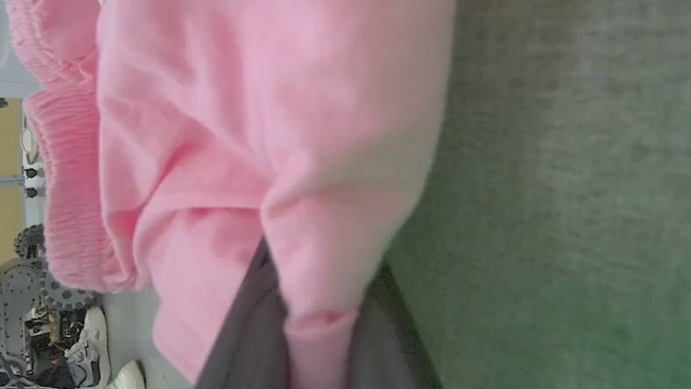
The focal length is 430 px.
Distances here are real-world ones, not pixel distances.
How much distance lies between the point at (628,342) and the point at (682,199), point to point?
Roughly 2.5 cm.
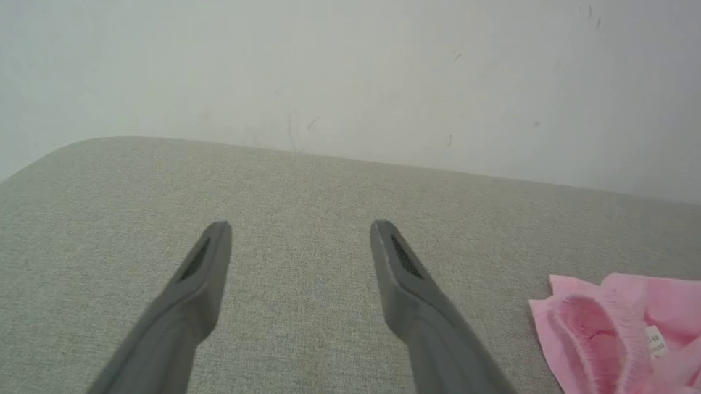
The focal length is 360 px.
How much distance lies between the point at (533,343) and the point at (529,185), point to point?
Roughly 25.7 cm.
